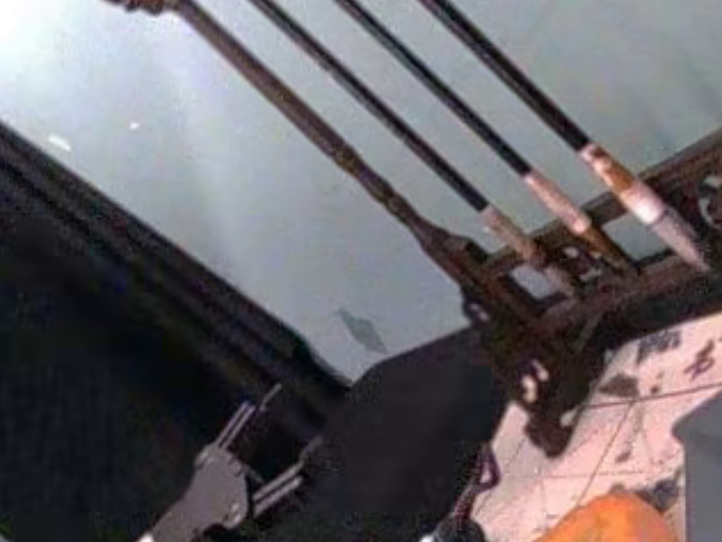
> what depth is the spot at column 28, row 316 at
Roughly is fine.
108 centimeters
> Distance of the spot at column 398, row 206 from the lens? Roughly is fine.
51 centimeters
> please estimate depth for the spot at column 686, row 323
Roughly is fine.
49 centimeters
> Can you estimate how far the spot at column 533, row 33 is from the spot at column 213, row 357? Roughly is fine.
71 centimeters
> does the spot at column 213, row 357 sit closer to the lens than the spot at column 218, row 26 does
No
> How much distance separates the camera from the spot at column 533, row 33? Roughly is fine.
53 centimeters
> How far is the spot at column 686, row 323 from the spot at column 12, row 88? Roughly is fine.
82 centimeters
